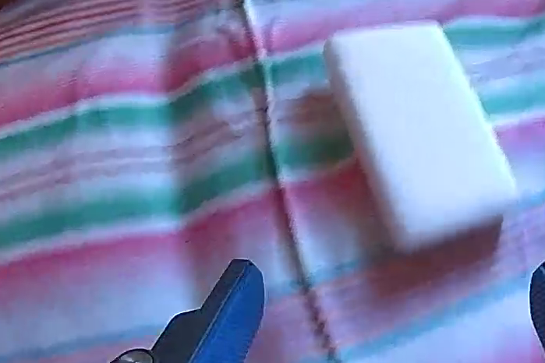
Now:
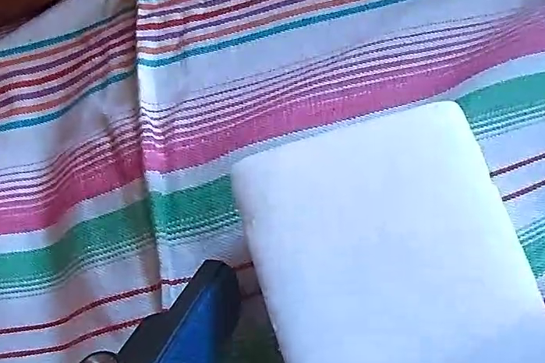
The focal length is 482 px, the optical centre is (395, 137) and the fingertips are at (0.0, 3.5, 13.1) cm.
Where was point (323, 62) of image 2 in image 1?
[358, 10]
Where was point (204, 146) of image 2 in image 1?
[291, 43]
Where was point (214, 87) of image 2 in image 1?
[295, 15]
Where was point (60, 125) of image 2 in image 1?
[180, 31]
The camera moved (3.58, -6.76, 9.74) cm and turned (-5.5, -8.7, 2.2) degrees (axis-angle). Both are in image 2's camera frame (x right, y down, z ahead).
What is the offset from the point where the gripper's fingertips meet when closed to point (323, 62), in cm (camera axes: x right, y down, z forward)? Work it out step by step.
In image 1: (358, 10)
Lens distortion: small
Without the rotation = (358, 10) rotated by (5.5, 8.7, -2.2) degrees = (425, -41)
Parallax in y = -41 - 62 = -103 px
Pixels from centre = -41 - 137 = -178 px
Depth = (focal length × move down - pixels from centre × move ahead) / parallax = (482 × (-6.76) - (-178) × 9.74) / (-103) = (-3258.32 - (-1733.72)) / (-103) = -1524.6 / (-103) = 14.8 cm
Right of the camera = (x - centre x) × depth / focal length = (323 - 395) × 14.8 / 482 = -2.2 cm
Down from the camera = (y - centre y) × depth / focal length = (62 - 137) × 14.8 / 482 = -2.3 cm
Offset = (right, down, depth) - fingertips = (-2.2, -2.3, 14.8) - (0.0, 3.5, 13.1) = (-2.2, -5.8, 1.7) cm
If I closed now, would that point be between the fingertips? no
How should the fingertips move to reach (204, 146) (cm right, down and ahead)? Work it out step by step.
In image 1: (291, 43)
Lens distortion: small
Without the rotation = (291, 43) rotated by (5.5, 8.7, -2.2) degrees = (360, -1)
Parallax in x = 360 - 204 = 156 px
Pixels from centre = 360 - 395 = -35 px
Depth = (focal length × move right - pixels from centre × move ahead) / parallax = (482 × 3.58 - (-35) × 9.74) / 156 = (1725.56 - (-340.9)) / 156 = 2066.46 / 156 = 13.2 cm
Right of the camera ≈ -5.6 cm
Down from the camera ≈ 0.3 cm
Offset = (right, down, depth) - fingertips = (-5.6, 0.3, 13.2) - (0.0, 3.5, 13.1) = (-5.6, -3.2, 0.1) cm
If I closed now, would that point be between the fingertips? no
